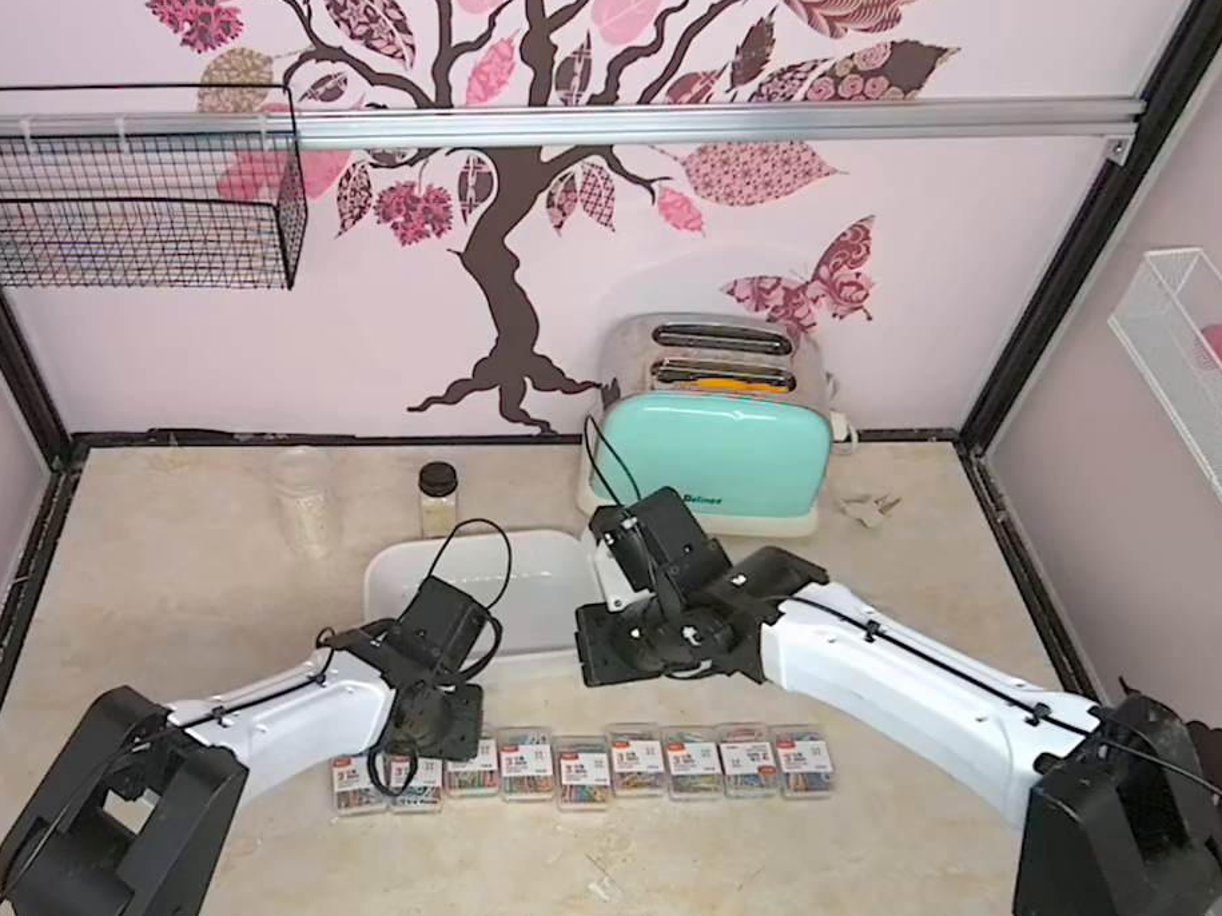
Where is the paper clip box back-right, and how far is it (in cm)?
(693, 753), 93.5 cm
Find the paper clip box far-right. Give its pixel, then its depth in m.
(637, 749), 0.936 m
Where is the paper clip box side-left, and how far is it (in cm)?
(584, 768), 92.1 cm
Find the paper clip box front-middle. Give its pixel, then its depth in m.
(424, 791), 0.918 m
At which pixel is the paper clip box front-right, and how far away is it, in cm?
(807, 768), 92.5 cm
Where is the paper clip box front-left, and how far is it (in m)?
(525, 755), 0.933 m
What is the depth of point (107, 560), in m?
1.131
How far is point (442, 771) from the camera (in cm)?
92.4
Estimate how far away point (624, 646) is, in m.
0.766
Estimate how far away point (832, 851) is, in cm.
90.2
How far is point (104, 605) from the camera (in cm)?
108.3
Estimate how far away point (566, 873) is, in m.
0.889
